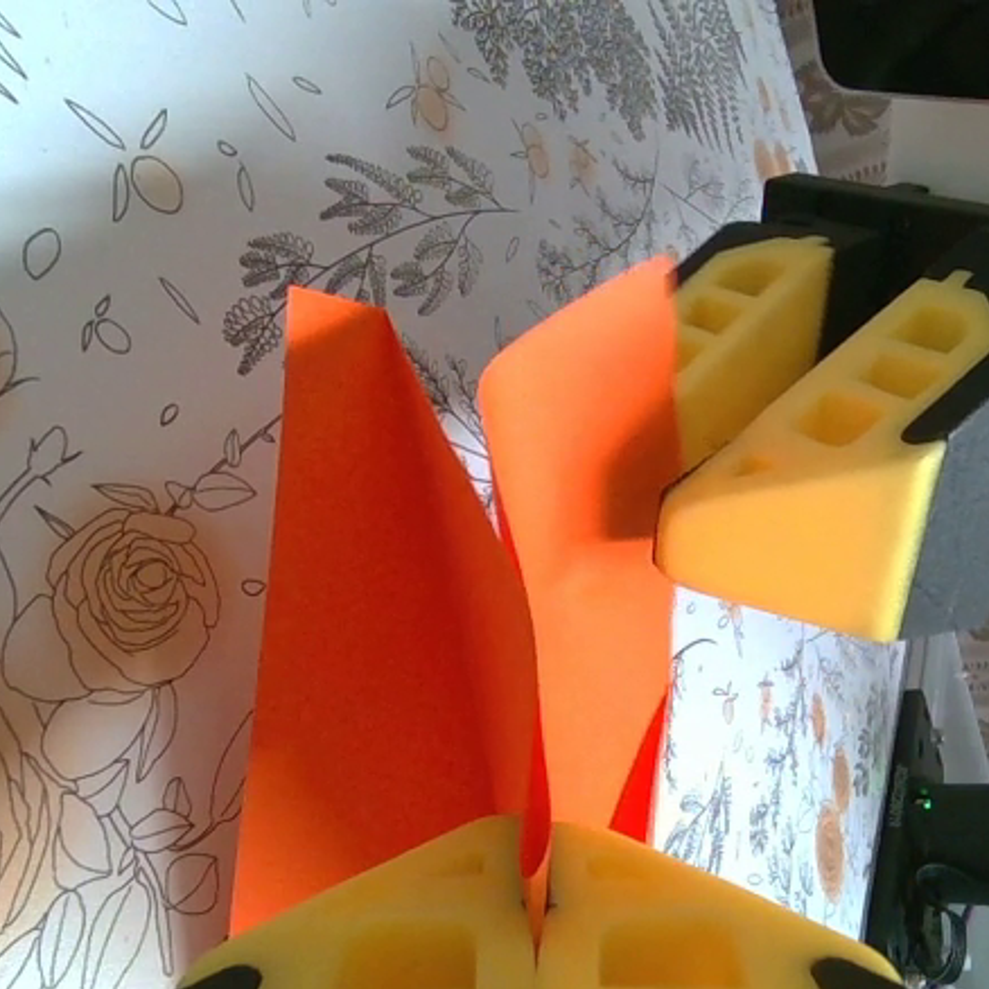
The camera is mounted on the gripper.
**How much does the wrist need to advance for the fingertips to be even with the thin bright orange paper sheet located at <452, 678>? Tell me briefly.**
About 34mm along the axis.

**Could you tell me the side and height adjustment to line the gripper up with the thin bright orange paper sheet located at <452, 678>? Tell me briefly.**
11mm to the left and 0mm up should do it.

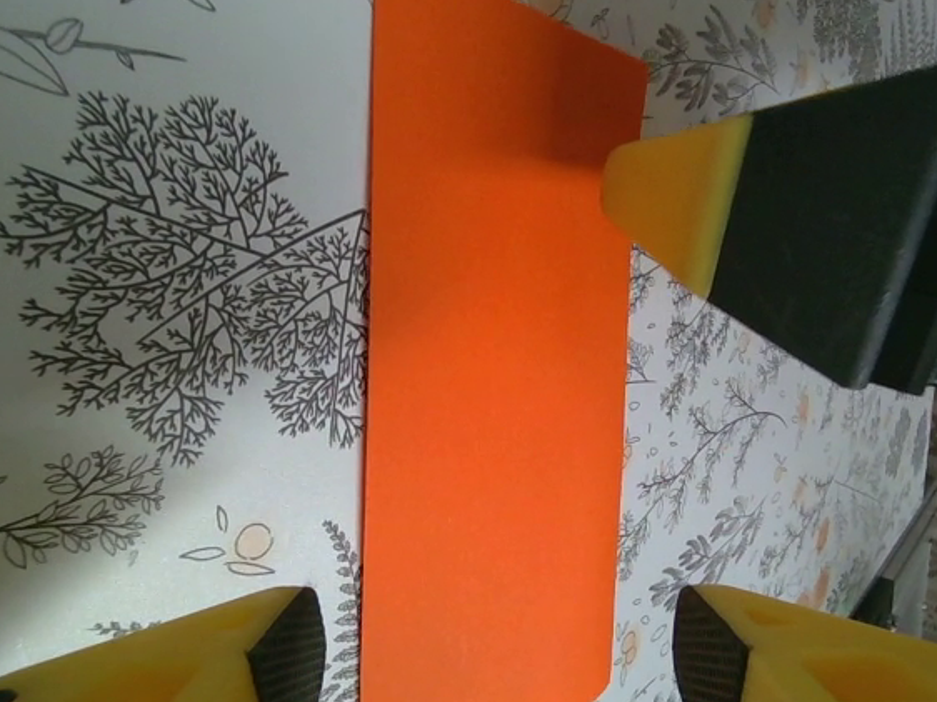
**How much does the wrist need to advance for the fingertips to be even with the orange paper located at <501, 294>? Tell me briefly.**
About 86mm along the axis.

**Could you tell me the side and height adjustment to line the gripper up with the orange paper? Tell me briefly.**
2mm to the right and 20mm up should do it.

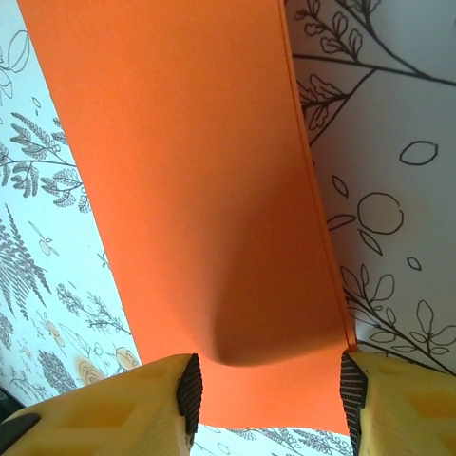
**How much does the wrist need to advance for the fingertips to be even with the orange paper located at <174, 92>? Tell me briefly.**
About 21mm along the axis.

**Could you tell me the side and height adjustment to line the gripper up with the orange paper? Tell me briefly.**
23mm to the left and 64mm up should do it.

